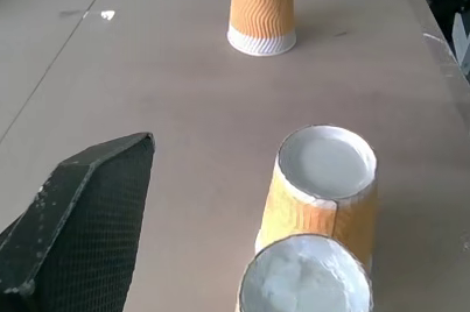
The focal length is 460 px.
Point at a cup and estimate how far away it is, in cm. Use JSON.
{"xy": [262, 19], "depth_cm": 42.1}
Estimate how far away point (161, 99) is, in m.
0.393
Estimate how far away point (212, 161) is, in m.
0.341
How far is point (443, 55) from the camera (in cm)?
45.1
